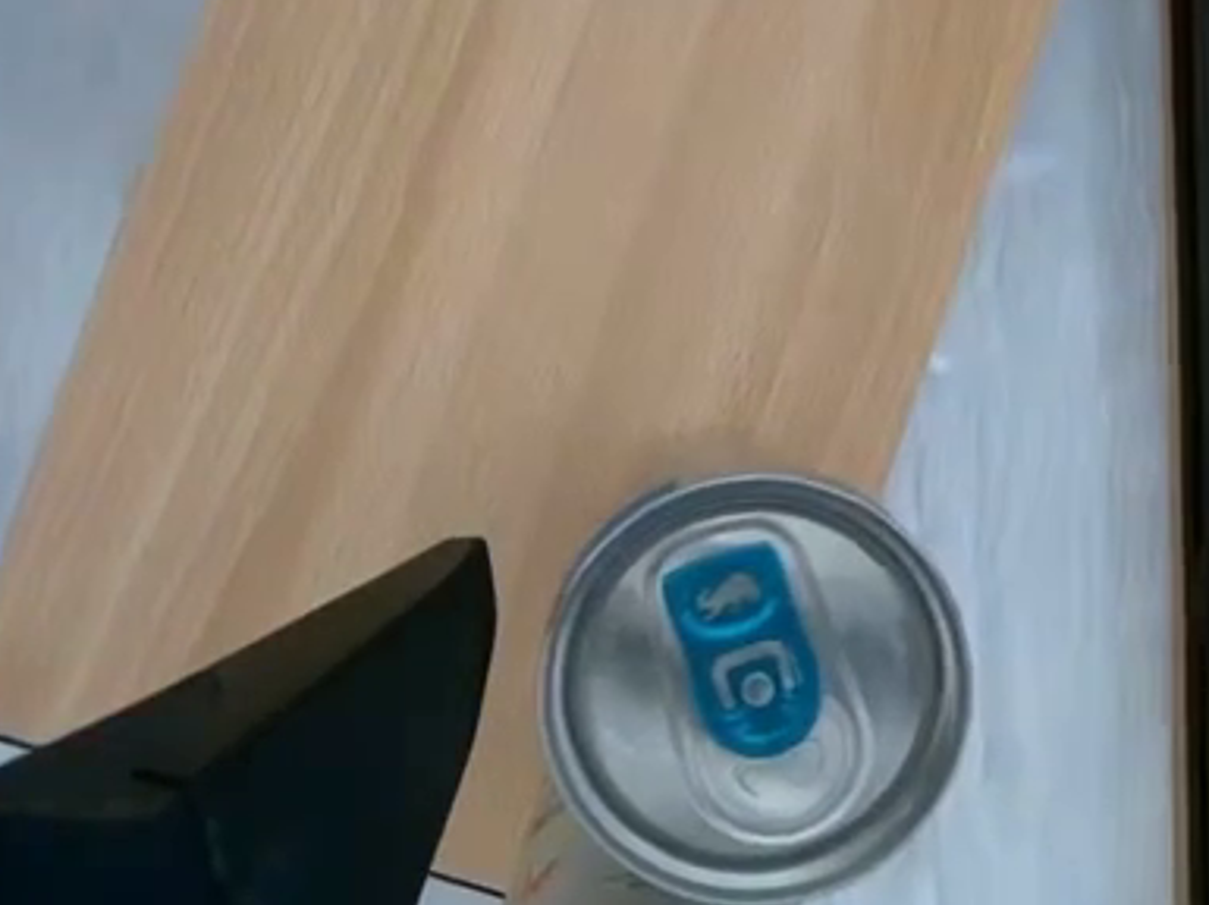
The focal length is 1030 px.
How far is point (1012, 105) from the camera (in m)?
0.261
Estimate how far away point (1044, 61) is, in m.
0.310
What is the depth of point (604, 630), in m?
0.121
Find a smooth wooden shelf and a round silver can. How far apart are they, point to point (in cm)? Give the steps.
Smooth wooden shelf: pixel (538, 237), depth ≈ 24.9 cm
Round silver can: pixel (755, 686), depth ≈ 12.0 cm
Gap across the image ≈ 9.3 cm
Depth gap = 24.9 − 12.0 = 12.9 cm
Straight-line distance = √(gap across the image² + depth gap²) = √(9.3² + 12.9²) = 15.9 cm
